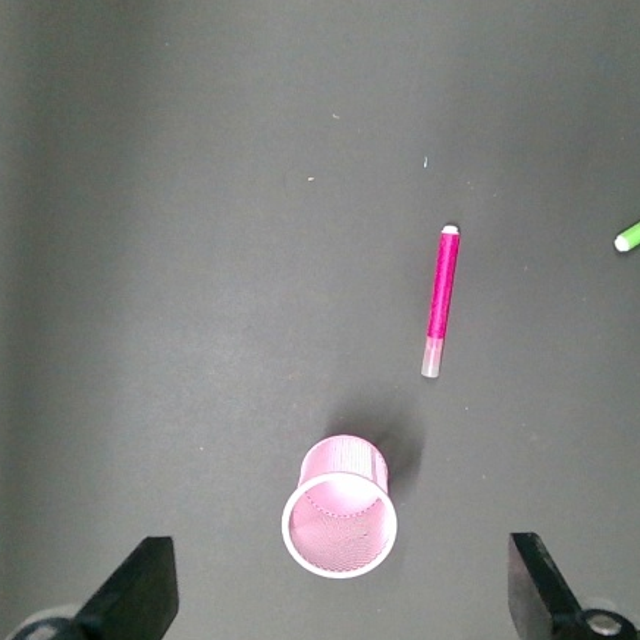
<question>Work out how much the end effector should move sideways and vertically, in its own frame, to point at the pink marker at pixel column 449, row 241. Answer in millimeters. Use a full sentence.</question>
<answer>To line the gripper up with the pink marker at pixel column 449, row 241 in its own frame, it should move 70 mm right and 133 mm up.</answer>
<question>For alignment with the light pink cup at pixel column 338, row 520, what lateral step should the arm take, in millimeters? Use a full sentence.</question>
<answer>The side-to-side move that centers the gripper on the light pink cup at pixel column 338, row 520 is 30 mm left.</answer>
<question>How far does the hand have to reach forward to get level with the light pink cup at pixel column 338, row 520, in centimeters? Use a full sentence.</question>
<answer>To be level with the light pink cup at pixel column 338, row 520, the gripper must still advance 36.1 cm.</answer>
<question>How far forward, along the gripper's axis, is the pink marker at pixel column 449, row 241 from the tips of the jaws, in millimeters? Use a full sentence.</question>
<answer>The approach depth from the fingertips to the pink marker at pixel column 449, row 241 is about 341 mm.</answer>
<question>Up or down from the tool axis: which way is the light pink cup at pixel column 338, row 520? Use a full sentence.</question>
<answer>To aim directly at the light pink cup at pixel column 338, row 520, the end effector must shift, in its own frame, down.</answer>
